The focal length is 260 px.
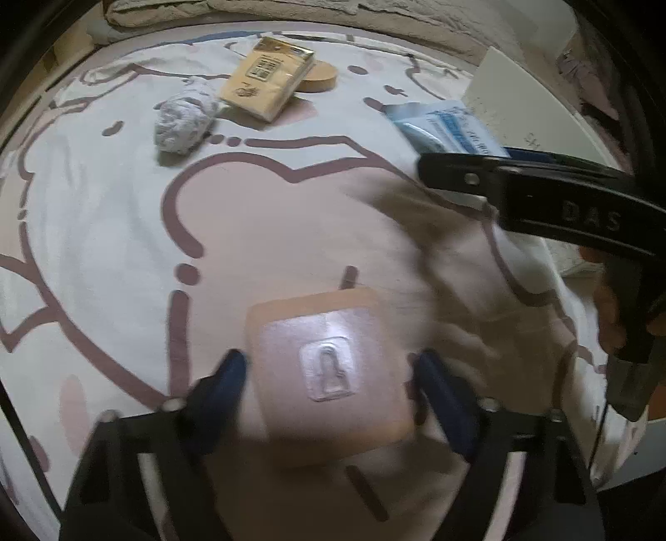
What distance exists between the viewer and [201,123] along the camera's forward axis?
0.453 feet

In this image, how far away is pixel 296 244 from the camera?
13.5cm

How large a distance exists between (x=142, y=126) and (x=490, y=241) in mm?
314

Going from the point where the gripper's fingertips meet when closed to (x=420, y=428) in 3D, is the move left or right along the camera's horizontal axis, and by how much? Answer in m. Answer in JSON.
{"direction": "right", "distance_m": 0.045}

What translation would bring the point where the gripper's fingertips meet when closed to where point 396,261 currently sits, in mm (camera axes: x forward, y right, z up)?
(10, 37, 48)

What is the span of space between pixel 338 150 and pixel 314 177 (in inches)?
1.43

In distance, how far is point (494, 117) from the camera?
227mm

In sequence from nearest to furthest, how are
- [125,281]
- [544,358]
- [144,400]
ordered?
[144,400] → [125,281] → [544,358]

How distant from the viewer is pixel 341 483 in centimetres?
9.1

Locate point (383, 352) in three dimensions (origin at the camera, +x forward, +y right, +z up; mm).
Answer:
(109, 24, -30)

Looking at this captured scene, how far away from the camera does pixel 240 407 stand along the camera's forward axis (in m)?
0.098

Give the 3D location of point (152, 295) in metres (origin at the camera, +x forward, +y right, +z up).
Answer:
(0.109, -0.092, -0.005)

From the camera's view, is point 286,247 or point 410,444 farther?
point 286,247

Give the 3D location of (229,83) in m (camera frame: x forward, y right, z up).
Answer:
(0.147, -0.081, 0.163)

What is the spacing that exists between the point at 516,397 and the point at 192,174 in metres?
0.258

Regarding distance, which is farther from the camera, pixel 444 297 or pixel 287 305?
pixel 444 297

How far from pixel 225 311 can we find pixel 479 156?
0.133 m

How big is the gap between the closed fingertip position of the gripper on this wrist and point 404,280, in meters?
0.056

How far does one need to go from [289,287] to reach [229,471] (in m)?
0.094

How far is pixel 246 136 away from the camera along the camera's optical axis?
0.163m

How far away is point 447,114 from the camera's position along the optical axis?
120mm

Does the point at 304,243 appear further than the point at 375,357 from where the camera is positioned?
Yes

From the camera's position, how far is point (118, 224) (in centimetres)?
11.8

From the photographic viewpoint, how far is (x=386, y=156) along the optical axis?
175 millimetres

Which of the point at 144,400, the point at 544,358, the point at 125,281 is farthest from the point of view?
the point at 544,358

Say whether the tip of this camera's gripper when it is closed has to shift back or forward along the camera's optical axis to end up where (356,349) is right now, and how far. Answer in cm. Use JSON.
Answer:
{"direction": "back", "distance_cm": 2.3}

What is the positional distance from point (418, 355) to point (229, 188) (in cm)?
14.6
